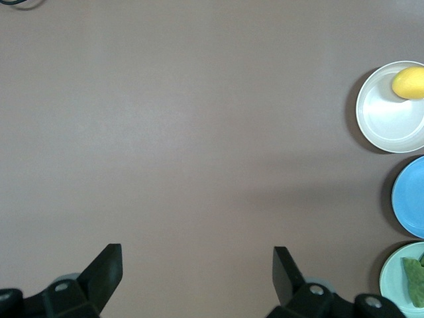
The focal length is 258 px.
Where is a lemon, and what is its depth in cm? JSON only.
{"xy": [409, 82], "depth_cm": 51.7}
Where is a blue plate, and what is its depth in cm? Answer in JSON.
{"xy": [410, 198], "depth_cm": 57.9}
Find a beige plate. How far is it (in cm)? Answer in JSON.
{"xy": [388, 119], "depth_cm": 57.1}
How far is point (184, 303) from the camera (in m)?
0.62
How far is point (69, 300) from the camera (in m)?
0.10
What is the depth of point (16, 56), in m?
0.58
